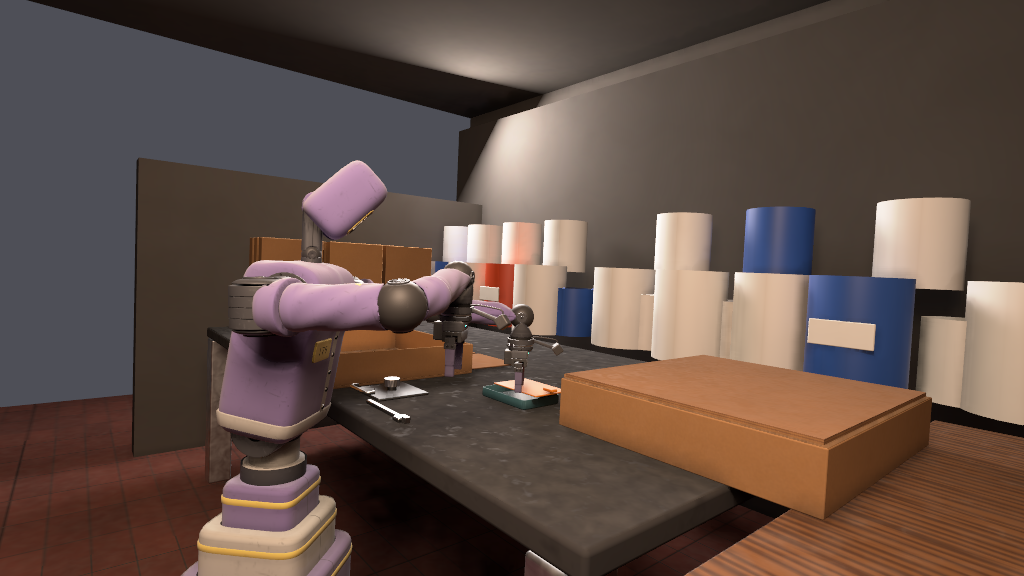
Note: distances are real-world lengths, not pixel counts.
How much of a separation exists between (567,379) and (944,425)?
1020mm

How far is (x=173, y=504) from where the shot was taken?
7.566 feet

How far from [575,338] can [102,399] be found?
351.1 cm

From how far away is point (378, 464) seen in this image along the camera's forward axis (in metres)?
2.865

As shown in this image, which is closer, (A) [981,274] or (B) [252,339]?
(B) [252,339]

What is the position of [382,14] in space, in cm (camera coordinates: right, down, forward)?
(-70.3, -148.5, 284.0)

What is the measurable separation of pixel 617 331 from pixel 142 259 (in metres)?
2.510

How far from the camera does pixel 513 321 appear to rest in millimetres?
1334

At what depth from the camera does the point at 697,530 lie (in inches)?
89.88

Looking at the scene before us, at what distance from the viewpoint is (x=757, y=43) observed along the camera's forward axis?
251.1 cm

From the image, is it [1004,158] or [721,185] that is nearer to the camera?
[1004,158]

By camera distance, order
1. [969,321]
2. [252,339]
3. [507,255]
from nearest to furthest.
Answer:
1. [252,339]
2. [969,321]
3. [507,255]

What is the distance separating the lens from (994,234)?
1.857 metres

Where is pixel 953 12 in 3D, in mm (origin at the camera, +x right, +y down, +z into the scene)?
(1646, -1027, 1950)

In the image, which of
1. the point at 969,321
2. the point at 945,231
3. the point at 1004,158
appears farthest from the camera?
the point at 1004,158

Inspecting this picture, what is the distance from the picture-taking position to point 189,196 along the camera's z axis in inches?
114.35

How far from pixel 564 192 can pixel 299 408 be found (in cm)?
277.4

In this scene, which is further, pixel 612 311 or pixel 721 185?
pixel 721 185

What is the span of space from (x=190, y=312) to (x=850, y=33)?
3533 mm

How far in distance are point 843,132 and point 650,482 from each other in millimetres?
2030

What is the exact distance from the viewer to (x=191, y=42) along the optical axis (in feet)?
10.931

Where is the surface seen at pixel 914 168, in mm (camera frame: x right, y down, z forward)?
(1567, -465, 2036)

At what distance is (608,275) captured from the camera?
8.155 ft
